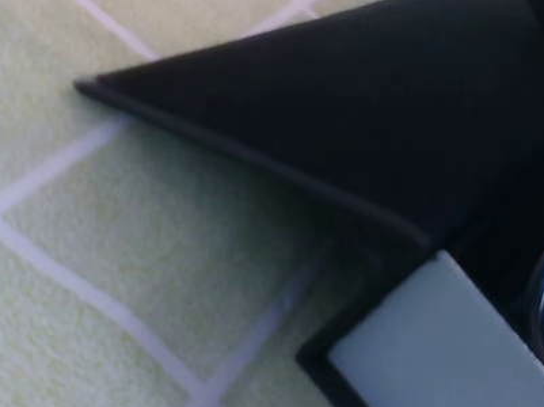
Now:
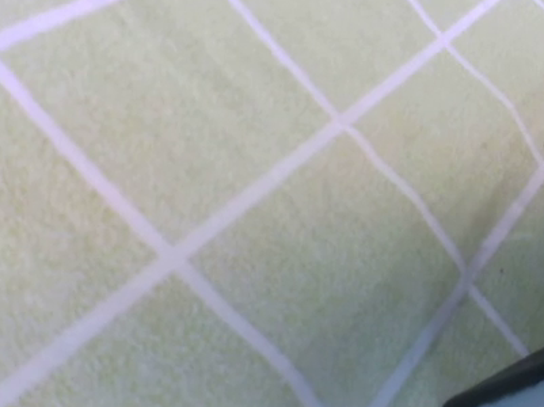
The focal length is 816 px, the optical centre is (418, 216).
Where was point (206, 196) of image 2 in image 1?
[20, 152]
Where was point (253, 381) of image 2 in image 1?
[83, 331]
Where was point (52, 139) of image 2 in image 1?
out of view
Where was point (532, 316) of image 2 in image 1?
hidden
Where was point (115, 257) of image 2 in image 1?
out of view
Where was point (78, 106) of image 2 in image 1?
out of view
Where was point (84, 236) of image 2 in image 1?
out of view
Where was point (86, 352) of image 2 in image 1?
out of view
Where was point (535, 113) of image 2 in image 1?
hidden
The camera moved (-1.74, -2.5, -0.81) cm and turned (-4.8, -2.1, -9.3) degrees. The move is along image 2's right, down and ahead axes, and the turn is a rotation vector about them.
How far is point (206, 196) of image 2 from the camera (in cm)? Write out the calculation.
In image 1: (20, 152)
Lens distortion: small
Without the rotation = (20, 152) rotated by (4.8, 2.1, 9.3) degrees = (72, 23)
Disparity in y = 23 - 196 = -173 px
Pixels from centre = 23 - 216 = -193 px
Depth = (focal length × move down - pixels from centre × move ahead) / disparity = (816 × (-2.5) - (-193) × (-0.81)) / (-173) = (-2040 - 156.33) / (-173) = -2196.33 / (-173) = 12.7 cm
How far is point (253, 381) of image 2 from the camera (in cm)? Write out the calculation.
In image 1: (83, 331)
Lens distortion: small
Without the rotation = (83, 331) rotated by (4.8, 2.1, 9.3) degrees = (111, 209)
Disparity in y = 209 - 381 = -172 px
Pixels from centre = 209 - 216 = -7 px
Depth = (focal length × move down - pixels from centre × move ahead) / disparity = (816 × (-2.5) - (-7) × (-0.81)) / (-172) = (-2040 - 5.67) / (-172) = -2045.67 / (-172) = 11.9 cm
